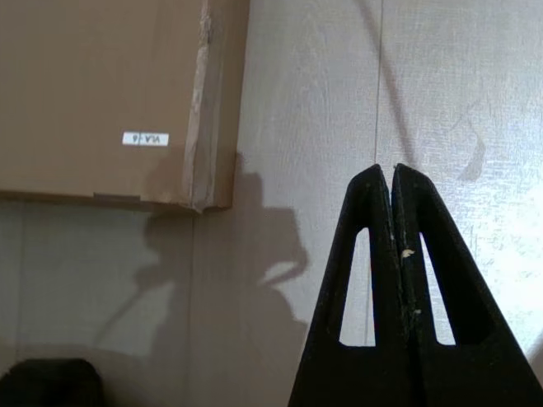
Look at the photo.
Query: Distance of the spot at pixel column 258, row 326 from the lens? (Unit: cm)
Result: approximately 61.8 cm
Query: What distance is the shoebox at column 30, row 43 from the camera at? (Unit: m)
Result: approximately 0.494 m
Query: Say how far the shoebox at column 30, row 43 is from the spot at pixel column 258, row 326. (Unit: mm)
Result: approximately 365 mm
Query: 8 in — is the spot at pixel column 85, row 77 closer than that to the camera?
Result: no
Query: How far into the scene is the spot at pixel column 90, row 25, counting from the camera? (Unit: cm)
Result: approximately 48.7 cm
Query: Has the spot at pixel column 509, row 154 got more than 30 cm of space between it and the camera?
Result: yes
